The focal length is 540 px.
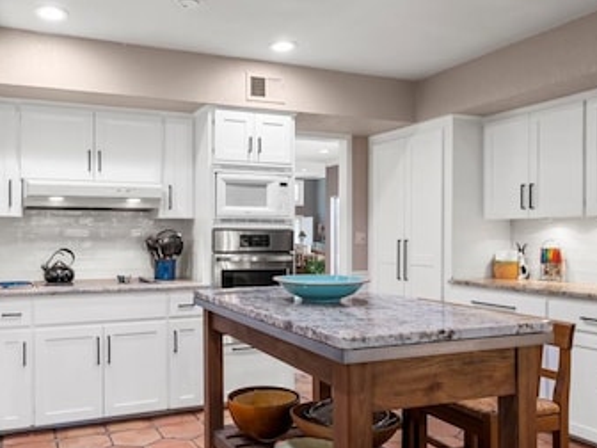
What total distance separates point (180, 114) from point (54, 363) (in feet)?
6.64

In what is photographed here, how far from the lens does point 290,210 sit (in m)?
4.17

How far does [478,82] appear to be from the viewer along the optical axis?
4178 millimetres

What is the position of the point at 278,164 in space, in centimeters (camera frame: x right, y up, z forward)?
(-17, 45, 414)

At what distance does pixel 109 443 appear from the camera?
10.2ft

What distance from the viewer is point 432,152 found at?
457 cm

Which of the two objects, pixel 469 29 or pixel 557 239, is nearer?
pixel 469 29

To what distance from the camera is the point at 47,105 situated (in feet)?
11.9

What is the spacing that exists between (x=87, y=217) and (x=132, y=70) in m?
1.21

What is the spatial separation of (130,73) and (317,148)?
177 inches

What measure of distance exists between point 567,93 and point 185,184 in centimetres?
269

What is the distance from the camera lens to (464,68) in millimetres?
4304

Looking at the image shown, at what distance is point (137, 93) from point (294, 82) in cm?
121

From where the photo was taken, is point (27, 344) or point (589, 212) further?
point (589, 212)

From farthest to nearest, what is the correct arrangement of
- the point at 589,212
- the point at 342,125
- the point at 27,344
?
the point at 342,125 → the point at 589,212 → the point at 27,344

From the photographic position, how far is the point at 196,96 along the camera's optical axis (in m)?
3.80

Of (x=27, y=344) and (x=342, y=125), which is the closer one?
(x=27, y=344)

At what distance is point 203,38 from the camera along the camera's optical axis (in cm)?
355

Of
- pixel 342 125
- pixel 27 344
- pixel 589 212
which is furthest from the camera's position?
pixel 342 125

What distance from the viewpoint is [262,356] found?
156 inches

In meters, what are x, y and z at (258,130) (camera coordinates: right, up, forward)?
(-0.32, 0.69, 4.07)

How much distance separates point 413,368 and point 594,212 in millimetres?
2760

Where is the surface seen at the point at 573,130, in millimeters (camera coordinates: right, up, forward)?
(1795, 617, 3926)
